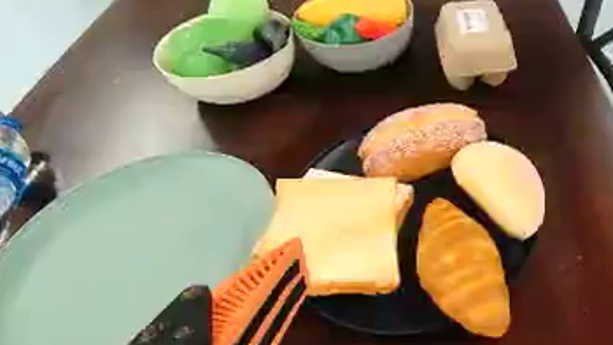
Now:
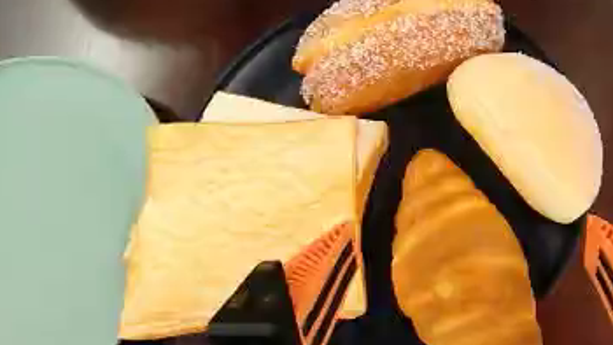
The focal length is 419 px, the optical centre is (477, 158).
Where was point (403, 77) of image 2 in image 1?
[425, 156]
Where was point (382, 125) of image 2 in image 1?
[411, 187]
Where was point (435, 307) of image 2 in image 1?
[441, 271]
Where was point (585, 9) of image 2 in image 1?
[537, 126]
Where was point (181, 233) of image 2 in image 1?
[292, 233]
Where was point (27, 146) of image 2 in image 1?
[178, 202]
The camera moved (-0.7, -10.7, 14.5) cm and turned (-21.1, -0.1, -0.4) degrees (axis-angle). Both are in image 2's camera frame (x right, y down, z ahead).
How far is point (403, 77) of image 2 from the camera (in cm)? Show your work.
Match in image 1: (425, 156)
Lens distortion: small
With the camera's turn undone = (425, 156) rotated by (21.1, 0.1, 0.4) degrees = (423, -6)
Disparity in y = -6 - 77 = -83 px
Pixels from centre = -6 - 158 = -164 px
Depth = (focal length · move down - pixels from centre · move ahead) / disparity = (419 · (-10.7) - (-164) · 14.5) / (-83) = (-4483.3 - (-2378)) / (-83) = -2105.3 / (-83) = 25.4 cm
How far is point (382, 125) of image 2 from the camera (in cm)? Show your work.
Match in image 1: (411, 187)
Lens distortion: small
With the camera's turn undone = (411, 187) rotated by (21.1, 0.1, 0.4) degrees = (409, 28)
Disparity in y = 28 - 125 = -97 px
Pixels from centre = 28 - 158 = -130 px
Depth = (focal length · move down - pixels from centre · move ahead) / disparity = (419 · (-10.7) - (-130) · 14.5) / (-97) = (-4483.3 - (-1885)) / (-97) = -2598.3 / (-97) = 26.8 cm
